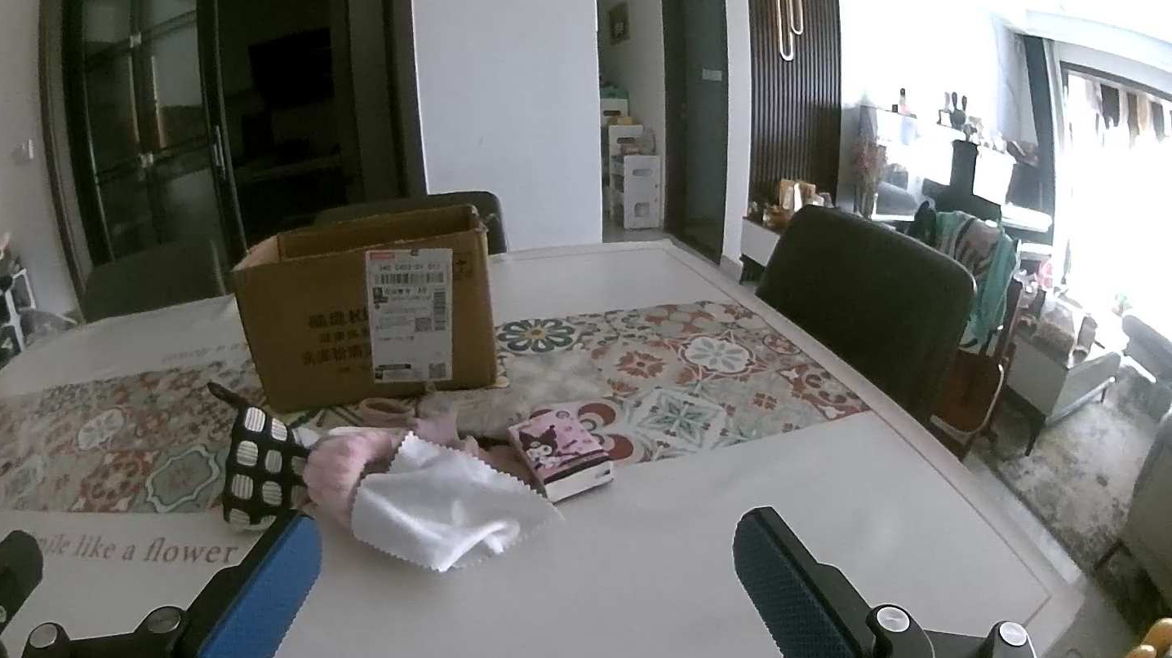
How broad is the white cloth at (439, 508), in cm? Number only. 10.3
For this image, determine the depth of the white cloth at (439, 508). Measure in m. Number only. 0.294
